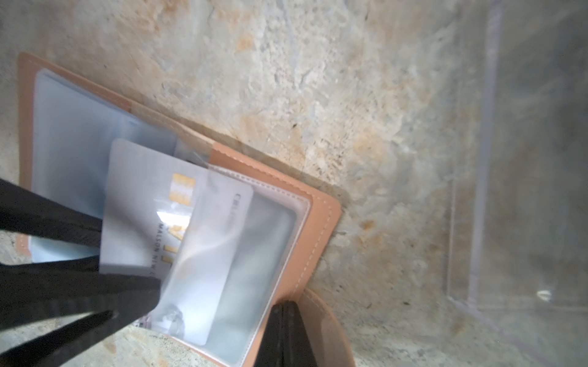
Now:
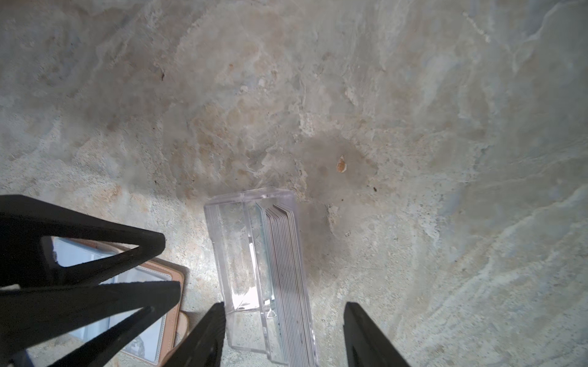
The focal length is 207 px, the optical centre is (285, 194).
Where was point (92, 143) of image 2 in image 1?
out of view
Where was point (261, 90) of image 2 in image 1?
out of view
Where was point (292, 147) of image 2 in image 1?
out of view
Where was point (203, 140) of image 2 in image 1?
out of view
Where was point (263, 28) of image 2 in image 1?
out of view
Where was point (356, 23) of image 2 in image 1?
out of view
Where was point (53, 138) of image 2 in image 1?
out of view
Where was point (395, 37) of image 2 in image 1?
out of view
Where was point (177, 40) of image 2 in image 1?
out of view
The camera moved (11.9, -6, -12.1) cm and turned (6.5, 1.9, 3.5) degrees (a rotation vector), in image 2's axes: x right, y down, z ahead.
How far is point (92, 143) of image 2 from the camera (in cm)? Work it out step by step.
Match in image 1: out of view, so can't triangulate
Depth by eye ~ 21.2 cm
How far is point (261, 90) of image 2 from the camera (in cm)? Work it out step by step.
Match in image 1: out of view, so can't triangulate
Depth by eye ~ 18.0 cm
